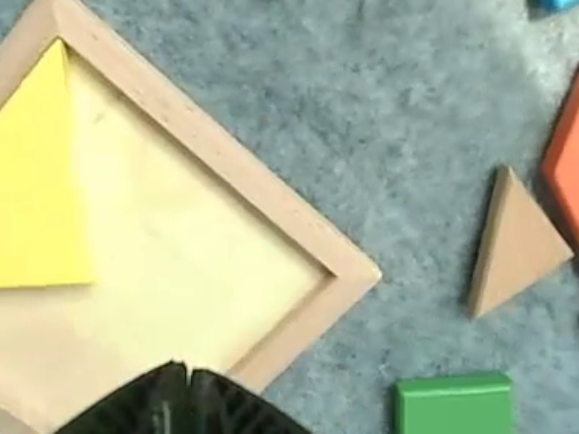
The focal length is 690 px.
Would you say the spot at (458,91) lies more than 0.31 meters from where the camera is? Answer: No
How much further away from here is the spot at (456,433) than the yellow triangle seen at (5,199)? Answer: 0.034 meters
Work out how far the spot at (545,422) is from the yellow triangle seen at (5,199). Answer: 0.187 meters
In this photo, does the spot at (556,148) lie less than 0.1 meters from the point the shot was taken from? Answer: No
How far away from the viewer does the spot at (365,333) sit? Answer: 0.222 meters
